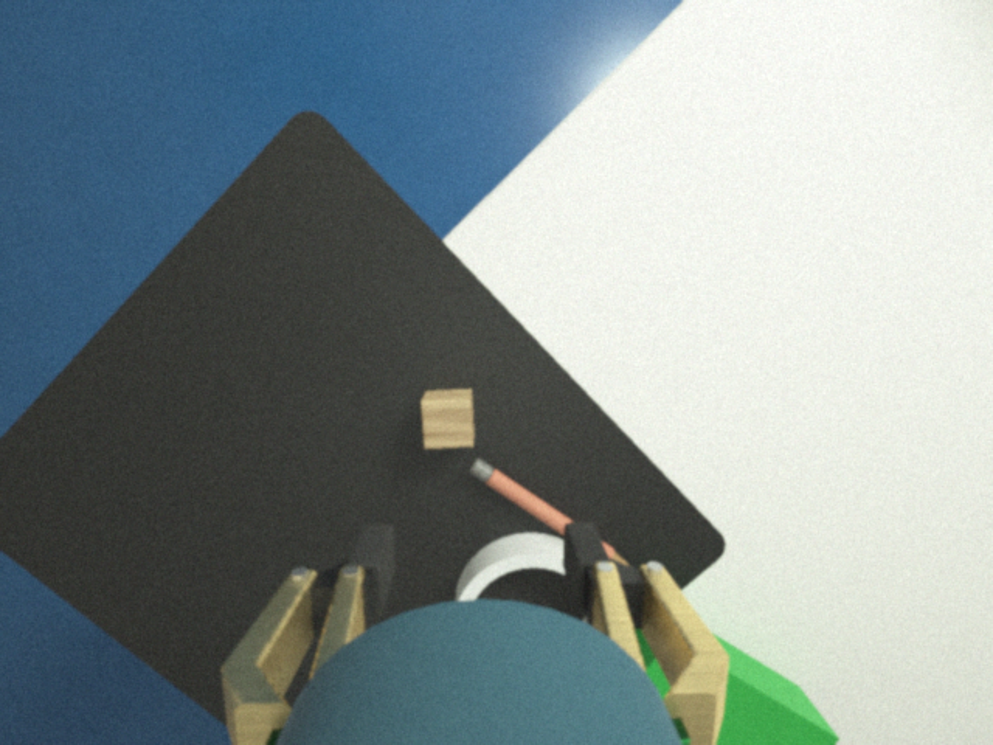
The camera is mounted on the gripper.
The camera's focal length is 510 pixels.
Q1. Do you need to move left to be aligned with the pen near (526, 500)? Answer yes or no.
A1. no

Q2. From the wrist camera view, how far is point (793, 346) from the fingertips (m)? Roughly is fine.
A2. 0.22 m

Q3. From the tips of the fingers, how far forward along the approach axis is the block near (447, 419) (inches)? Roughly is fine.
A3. 4 in

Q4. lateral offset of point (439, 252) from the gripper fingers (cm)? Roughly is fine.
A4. left 2 cm

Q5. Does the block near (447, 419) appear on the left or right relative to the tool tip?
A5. left

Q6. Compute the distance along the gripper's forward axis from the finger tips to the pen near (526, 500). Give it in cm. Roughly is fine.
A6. 11 cm

